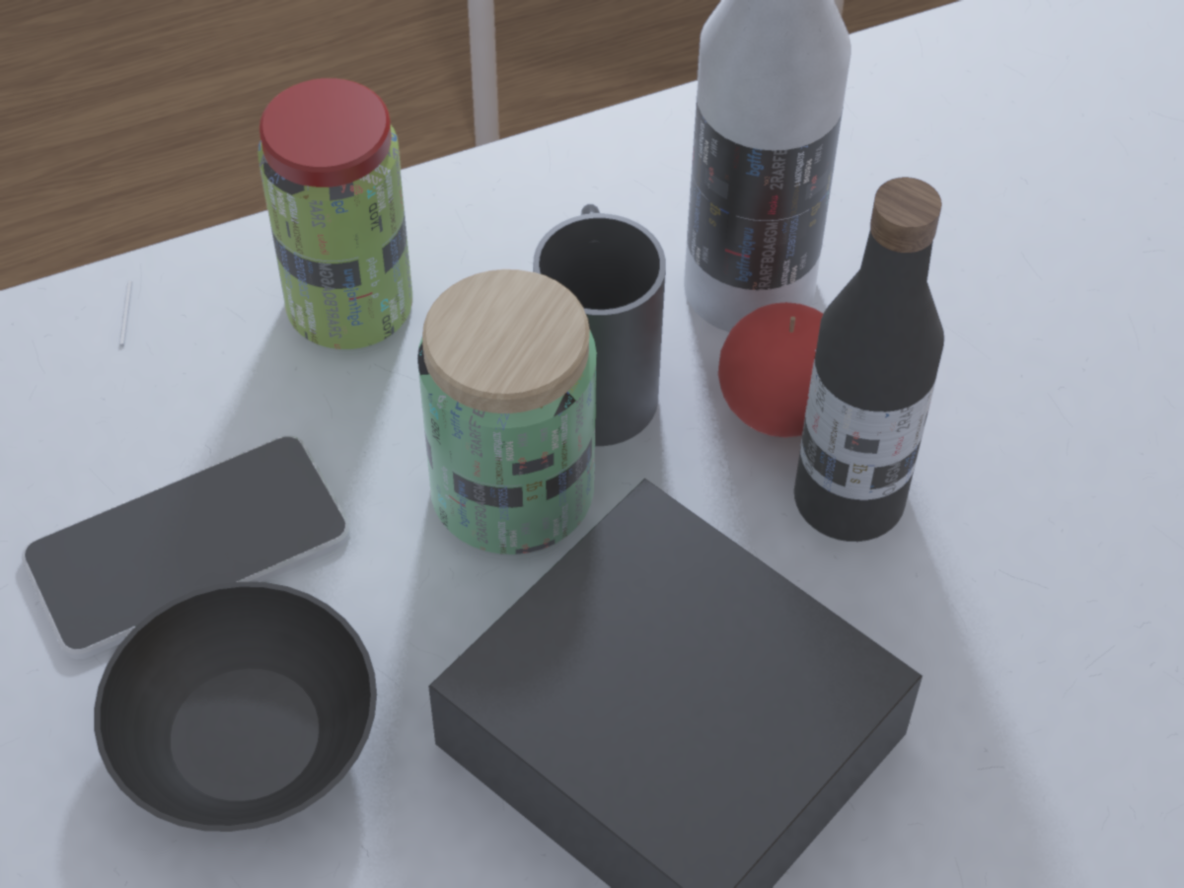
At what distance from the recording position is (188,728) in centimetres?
99.7

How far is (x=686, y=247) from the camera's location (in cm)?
114.3

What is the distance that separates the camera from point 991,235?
46.99 inches

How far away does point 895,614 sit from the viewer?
1.043 m

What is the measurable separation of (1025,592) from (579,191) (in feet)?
1.187

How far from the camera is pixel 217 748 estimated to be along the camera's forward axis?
991 mm

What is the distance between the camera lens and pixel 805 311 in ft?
3.533

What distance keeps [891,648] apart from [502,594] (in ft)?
0.658

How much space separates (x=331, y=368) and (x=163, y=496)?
123 mm

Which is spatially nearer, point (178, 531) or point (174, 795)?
point (174, 795)

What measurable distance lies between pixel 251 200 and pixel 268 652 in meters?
1.429

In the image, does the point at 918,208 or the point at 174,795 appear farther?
the point at 174,795

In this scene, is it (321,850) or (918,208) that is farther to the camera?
(321,850)

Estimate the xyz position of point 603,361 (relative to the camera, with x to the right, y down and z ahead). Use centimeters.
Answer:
(0.6, -4.2, 104.1)

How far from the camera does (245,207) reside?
236.4 centimetres

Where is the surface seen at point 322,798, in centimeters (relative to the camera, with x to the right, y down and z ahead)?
(-13.0, 17.1, 98.0)

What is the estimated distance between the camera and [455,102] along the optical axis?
2.467 metres
